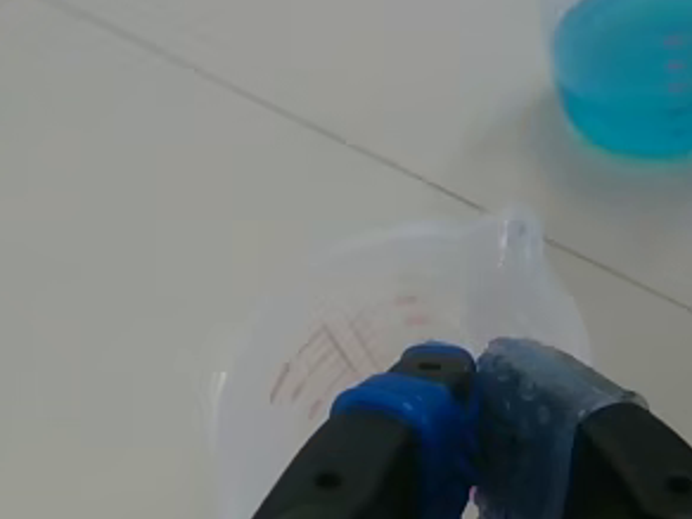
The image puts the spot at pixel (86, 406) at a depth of 14.0 in.
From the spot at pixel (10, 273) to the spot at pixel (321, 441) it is 13.9 in.
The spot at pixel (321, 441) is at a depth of 3.5 in.
